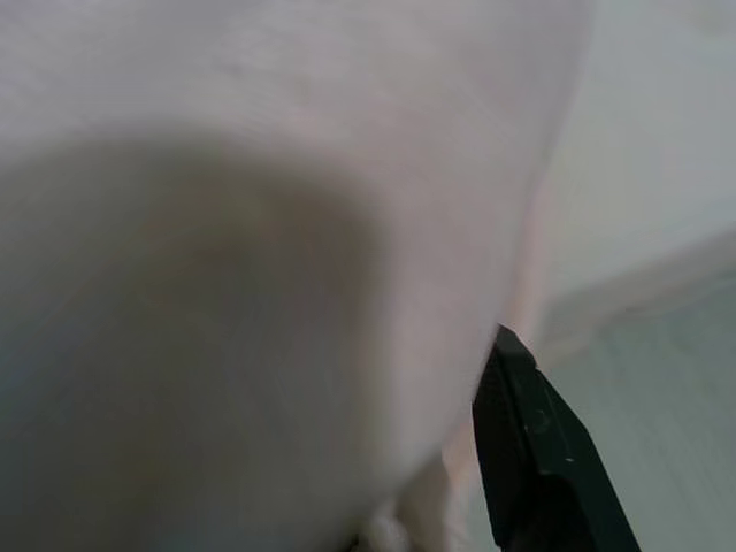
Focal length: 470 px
Not the pixel distance, the real one: how far is the point at [550, 520] from the point at [607, 534]?
=> about 0.4 inches
Length of the straight line joining the point at [602, 484] and the point at [500, 401]?
=> about 0.8 inches
Please report the distance between the lens and the point at [500, 401].
=> about 3.3 inches
In this picture, how far from the camera is the point at [602, 484]?
=> about 2.7 inches
What distance separates the point at [500, 395] from the point at [492, 503]?
=> about 0.8 inches
Work out how far the point at [538, 426] is from the camera's viewpoint.
=> about 3.0 inches
